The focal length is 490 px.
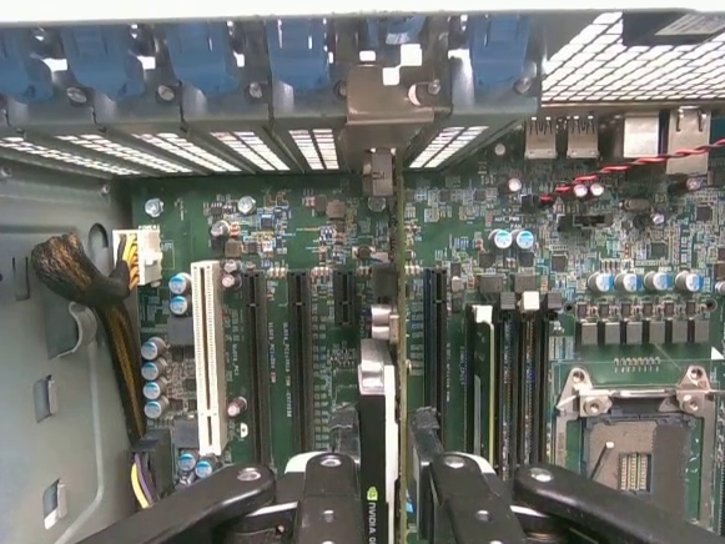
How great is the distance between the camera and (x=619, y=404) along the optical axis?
9.04 inches

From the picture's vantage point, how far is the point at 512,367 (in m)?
0.228

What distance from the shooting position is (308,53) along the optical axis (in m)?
0.098

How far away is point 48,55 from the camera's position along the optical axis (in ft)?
0.345

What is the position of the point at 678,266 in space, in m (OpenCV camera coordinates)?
(0.146, -0.003, 0.227)

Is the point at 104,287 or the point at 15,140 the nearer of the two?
the point at 15,140

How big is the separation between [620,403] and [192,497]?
207 millimetres

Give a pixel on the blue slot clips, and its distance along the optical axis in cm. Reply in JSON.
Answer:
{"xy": [196, 61], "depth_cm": 9.8}

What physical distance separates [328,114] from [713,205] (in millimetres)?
203

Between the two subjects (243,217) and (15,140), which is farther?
(243,217)

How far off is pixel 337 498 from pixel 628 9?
0.094 meters

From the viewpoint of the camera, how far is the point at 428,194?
22.2cm

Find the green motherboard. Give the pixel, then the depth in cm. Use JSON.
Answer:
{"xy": [296, 216], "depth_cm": 22.2}

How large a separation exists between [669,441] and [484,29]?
22.1 centimetres

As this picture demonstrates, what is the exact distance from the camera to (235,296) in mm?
223

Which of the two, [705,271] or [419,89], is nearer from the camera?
[419,89]

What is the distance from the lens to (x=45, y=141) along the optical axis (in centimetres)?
12.7

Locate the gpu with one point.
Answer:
(381, 393)

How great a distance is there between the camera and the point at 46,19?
71 mm

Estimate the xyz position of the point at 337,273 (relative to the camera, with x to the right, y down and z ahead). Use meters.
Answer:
(-0.011, 0.001, 0.221)
